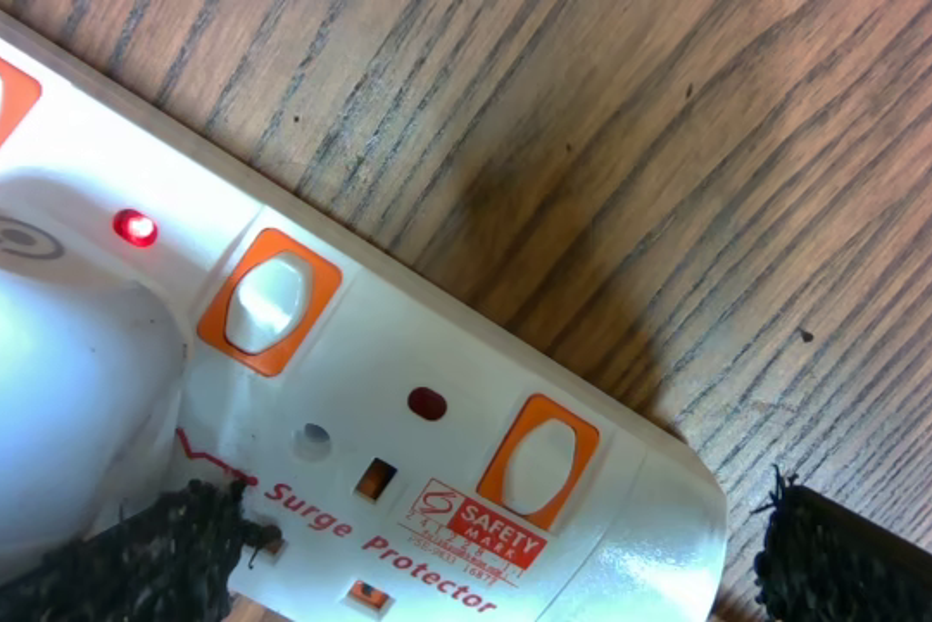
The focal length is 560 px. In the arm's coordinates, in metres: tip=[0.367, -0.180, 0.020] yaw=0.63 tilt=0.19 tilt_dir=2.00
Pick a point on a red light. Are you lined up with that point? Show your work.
Red light: at (133, 225)
Going straight down, the gripper lands at: (502, 491)
Gap right in the image ≈ -0.060 m
Gap up in the image ≈ 0.047 m
Image right, in the arm's axes = (cos(yaw), sin(yaw)) = (cos(0.63), sin(0.63)) = (0.808, 0.589)
Image up, in the arm's axes = (-sin(yaw), cos(yaw)) = (-0.589, 0.808)
Move = gap right × image right + gap up × image up = -0.060 × (0.808, 0.589) + 0.047 × (-0.589, 0.808) = (-0.076, 0.003) m
New position = tip + move = (0.367, -0.180) + (-0.076, 0.003) = (0.291, -0.177) m
Length of the move = √((-0.076)² + 0.003²) = 0.076 m
Lined up (within 0.02 m)? 0.076 ≥ 0.02, so no
